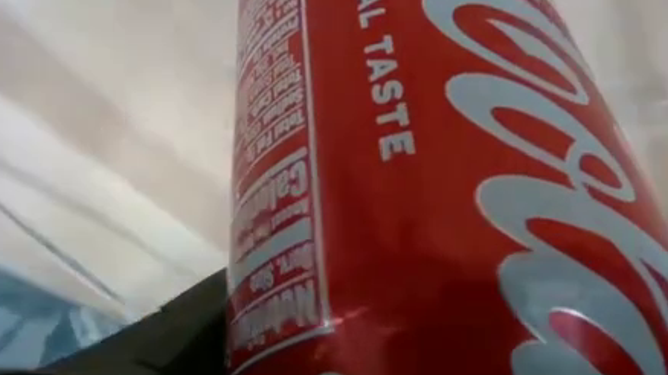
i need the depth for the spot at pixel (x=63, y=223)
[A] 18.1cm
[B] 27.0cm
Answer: B
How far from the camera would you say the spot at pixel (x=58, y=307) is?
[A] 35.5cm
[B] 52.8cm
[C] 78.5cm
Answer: A
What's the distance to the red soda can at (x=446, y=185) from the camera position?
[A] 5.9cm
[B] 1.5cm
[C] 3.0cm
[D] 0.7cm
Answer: A
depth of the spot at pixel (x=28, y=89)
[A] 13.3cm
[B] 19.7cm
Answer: B
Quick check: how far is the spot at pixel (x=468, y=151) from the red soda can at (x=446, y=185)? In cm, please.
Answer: 0.6cm
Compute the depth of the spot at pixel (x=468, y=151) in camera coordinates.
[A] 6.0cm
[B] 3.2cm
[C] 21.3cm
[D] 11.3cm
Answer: A
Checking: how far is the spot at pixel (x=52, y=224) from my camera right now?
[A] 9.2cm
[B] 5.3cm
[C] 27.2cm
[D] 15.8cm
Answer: C
